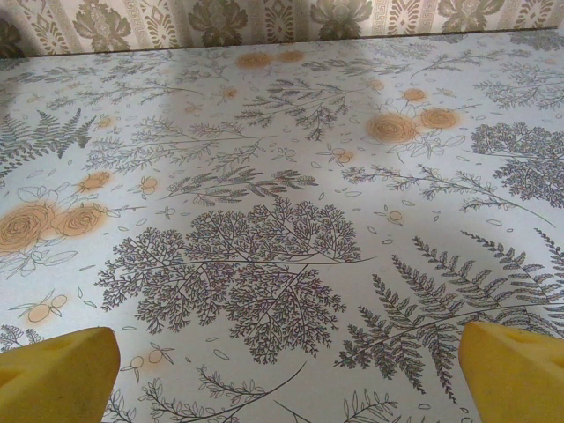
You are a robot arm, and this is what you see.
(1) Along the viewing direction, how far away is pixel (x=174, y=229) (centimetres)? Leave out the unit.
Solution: 22.5
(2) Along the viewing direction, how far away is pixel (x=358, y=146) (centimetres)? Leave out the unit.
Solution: 26.6
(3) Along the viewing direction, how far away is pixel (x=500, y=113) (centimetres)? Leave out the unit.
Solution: 28.2
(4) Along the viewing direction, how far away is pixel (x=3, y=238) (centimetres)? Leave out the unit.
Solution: 23.0
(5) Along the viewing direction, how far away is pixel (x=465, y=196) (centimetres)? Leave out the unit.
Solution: 22.5
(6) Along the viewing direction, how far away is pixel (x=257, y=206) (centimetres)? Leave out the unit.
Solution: 23.2
